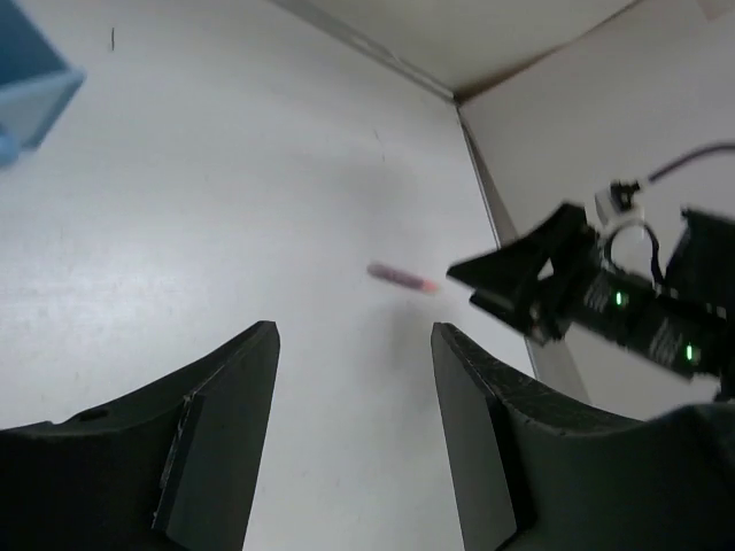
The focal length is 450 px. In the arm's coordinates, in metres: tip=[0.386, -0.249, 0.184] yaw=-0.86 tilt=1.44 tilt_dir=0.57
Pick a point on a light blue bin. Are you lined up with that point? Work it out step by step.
Light blue bin: at (39, 83)
Spot straight below the gripper: (137, 406)
Error right in the image ≈ -0.100 m
Error up in the image ≈ 0.108 m
Image right, in the arm's axes = (cos(yaw), sin(yaw)) = (cos(-0.86), sin(-0.86)) = (0.652, -0.758)
Image up, in the arm's axes = (-sin(yaw), cos(yaw)) = (0.758, 0.652)
Move = error right · image right + error up · image up = -0.100 · (0.652, -0.758) + 0.108 · (0.758, 0.652) = (0.017, 0.146) m
New position = tip + move = (0.386, -0.249) + (0.017, 0.146) = (0.403, -0.103) m
Length of the move = √(0.017² + 0.146²) = 0.147 m
Lined up (within 0.02 m)? 0.147 ≥ 0.02, so no
